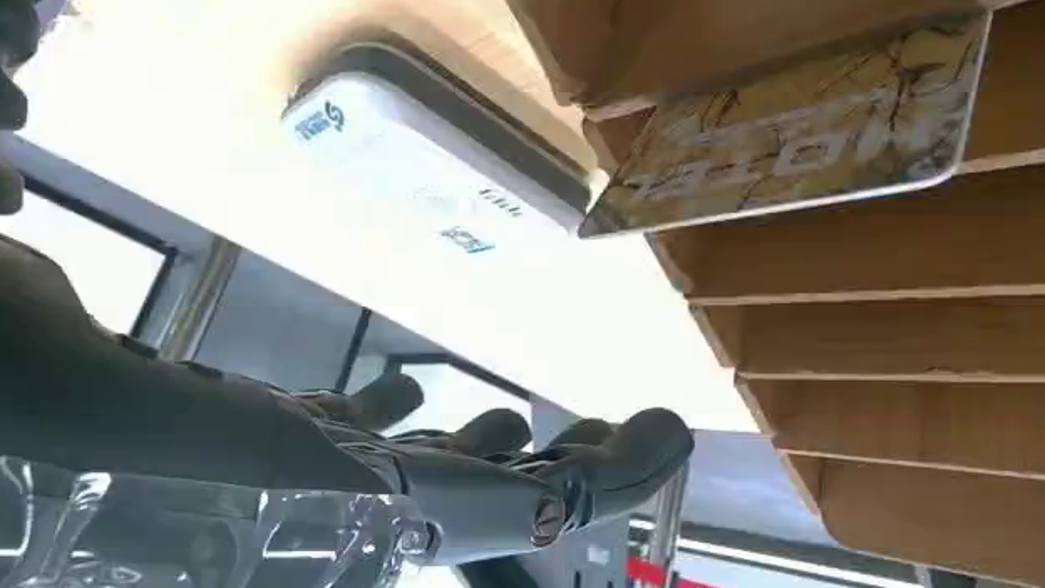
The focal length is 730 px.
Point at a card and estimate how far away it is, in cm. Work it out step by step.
Position in the image: (794, 136)
Edges: (610, 182), (977, 90)
Size in pixels = √((977 - 610)² + (182 - 90)²) = 378 px
True size ≈ 5.3 cm
Distance from the camera = focal length × true size / size in pixels = 730 × 5.3 / 378 = 10.2 cm
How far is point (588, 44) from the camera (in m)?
0.148
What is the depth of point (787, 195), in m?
0.090
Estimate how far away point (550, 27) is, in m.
0.140
